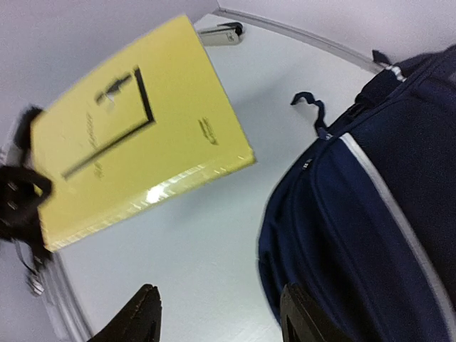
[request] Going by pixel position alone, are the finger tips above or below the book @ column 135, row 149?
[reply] below
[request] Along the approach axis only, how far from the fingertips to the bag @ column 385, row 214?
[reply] 6.5 cm
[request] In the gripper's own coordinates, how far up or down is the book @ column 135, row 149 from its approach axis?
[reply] 2.4 cm up
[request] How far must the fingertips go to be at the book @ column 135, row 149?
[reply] 12.6 cm
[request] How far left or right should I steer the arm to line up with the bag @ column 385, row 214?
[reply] 12.1 cm to the right
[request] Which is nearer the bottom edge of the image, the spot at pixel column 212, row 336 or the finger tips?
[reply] the spot at pixel column 212, row 336
